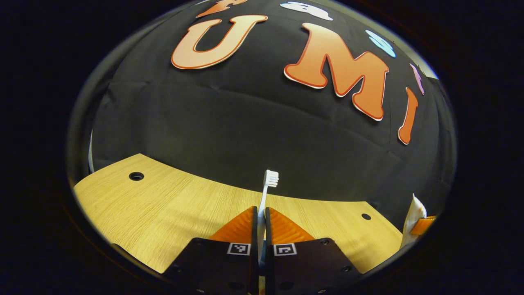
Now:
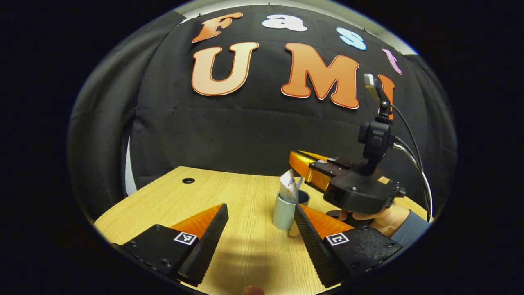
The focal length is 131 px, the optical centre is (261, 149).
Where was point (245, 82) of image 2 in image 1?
[233, 54]
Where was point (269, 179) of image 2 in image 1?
[241, 194]
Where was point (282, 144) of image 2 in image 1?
[269, 148]
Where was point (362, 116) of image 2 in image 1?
[382, 131]
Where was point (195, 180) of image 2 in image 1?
[144, 177]
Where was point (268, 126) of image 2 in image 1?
[252, 120]
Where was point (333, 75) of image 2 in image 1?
[359, 70]
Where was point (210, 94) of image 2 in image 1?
[185, 66]
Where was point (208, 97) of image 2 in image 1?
[184, 71]
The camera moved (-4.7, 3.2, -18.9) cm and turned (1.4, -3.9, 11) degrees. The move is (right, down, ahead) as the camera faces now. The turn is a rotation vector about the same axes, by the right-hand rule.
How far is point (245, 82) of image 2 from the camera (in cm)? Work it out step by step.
In image 1: (233, 54)
Lens distortion: too large to triangulate
Estimated depth ≈ 48.5 cm
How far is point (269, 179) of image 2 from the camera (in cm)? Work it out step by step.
In image 1: (241, 194)
Lens distortion: too large to triangulate
Estimated depth ≈ 58.6 cm
